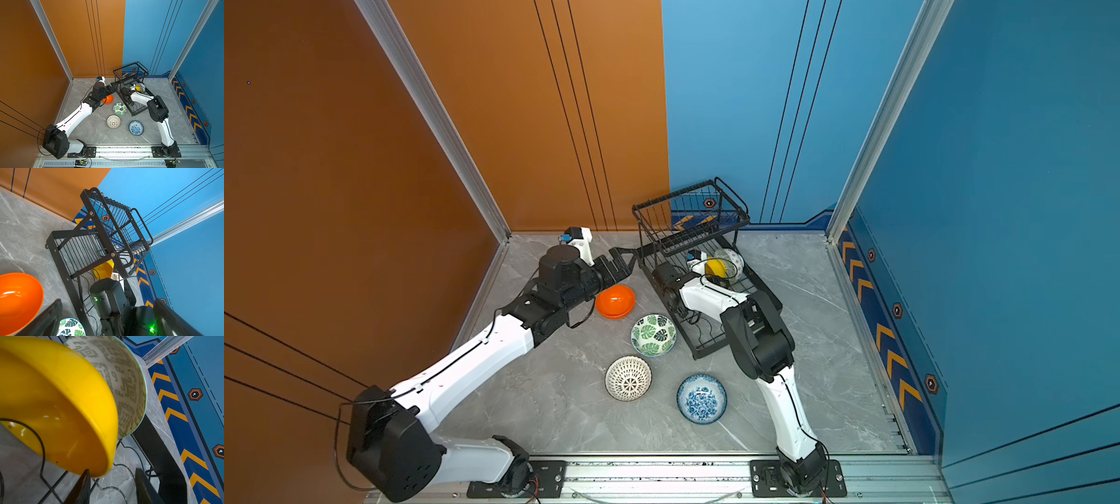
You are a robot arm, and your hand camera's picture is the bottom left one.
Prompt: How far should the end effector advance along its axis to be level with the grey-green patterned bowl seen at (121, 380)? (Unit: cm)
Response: 6.5 cm

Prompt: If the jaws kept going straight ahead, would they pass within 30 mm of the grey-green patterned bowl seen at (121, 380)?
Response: Nope

